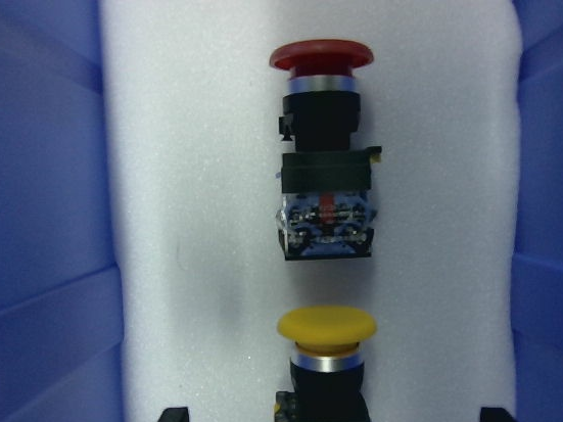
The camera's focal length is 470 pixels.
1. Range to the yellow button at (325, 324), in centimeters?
18.4 centimeters
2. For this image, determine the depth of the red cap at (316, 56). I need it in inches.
6.4 inches
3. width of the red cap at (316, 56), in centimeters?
1.1 centimeters
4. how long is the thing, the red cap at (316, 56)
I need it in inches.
1.4 inches
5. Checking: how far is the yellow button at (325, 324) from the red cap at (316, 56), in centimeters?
9.8 centimeters
